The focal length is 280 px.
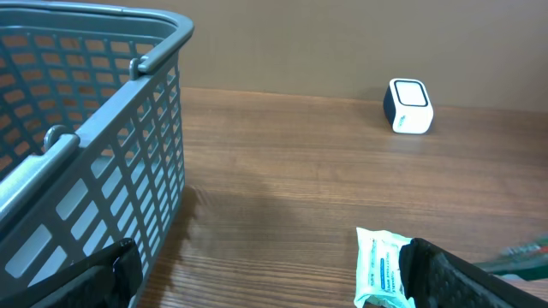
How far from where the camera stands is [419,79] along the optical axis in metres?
0.729

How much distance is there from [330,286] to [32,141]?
48.3cm

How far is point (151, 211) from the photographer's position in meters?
0.322

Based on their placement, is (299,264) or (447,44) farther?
(447,44)

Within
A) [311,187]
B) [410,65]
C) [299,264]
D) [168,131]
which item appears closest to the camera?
[168,131]

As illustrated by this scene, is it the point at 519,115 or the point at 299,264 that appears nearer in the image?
the point at 299,264

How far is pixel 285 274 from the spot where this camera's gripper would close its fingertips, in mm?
318

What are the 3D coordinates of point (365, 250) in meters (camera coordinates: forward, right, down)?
(0.393, 0.128, 0.135)

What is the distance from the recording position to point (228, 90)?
769 mm

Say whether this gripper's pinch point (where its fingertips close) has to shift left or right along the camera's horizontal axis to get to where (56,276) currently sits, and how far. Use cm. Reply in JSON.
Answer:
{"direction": "left", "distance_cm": 5.2}

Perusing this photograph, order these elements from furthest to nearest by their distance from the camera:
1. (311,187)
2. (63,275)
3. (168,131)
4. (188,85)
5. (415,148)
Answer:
(188,85) > (415,148) > (311,187) > (168,131) > (63,275)

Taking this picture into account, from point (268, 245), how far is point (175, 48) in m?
0.294

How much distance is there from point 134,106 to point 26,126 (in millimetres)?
307

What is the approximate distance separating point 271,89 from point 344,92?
7.97 inches

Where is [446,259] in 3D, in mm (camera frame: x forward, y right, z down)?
(77, 48, 29)

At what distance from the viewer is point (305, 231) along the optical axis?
1.439 feet

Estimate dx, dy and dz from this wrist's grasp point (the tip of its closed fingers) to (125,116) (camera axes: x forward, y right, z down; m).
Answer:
(0.118, -0.115, -0.063)

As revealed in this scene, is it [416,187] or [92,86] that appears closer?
[92,86]

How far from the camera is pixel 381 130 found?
26.20 inches

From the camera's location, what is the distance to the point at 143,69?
0.772 ft

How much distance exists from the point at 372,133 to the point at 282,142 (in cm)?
22.1

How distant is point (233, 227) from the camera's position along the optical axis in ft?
1.435

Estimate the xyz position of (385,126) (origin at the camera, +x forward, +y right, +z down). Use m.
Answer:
(0.679, 0.271, -0.070)

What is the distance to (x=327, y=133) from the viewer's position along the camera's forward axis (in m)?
0.644

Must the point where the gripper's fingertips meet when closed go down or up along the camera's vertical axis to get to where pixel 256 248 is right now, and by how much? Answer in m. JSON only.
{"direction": "down", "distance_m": 0.105}

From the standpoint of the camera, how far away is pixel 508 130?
2.291ft

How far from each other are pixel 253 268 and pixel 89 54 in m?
0.366
